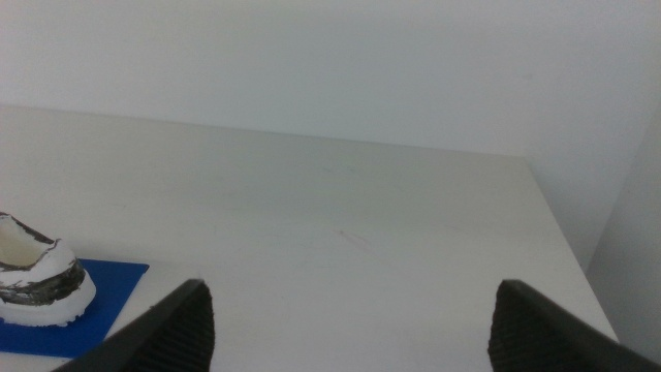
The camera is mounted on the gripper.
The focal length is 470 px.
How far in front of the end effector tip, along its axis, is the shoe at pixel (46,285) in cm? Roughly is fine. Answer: 18 centimetres
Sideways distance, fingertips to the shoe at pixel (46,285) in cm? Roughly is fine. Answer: Left by 21 centimetres
